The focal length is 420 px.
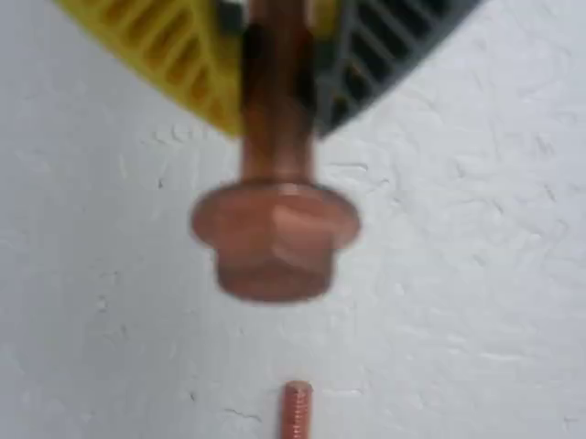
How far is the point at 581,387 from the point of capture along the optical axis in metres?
0.232

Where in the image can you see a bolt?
(276, 240)

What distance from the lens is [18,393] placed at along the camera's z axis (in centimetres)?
24.9

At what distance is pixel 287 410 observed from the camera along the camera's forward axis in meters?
0.237
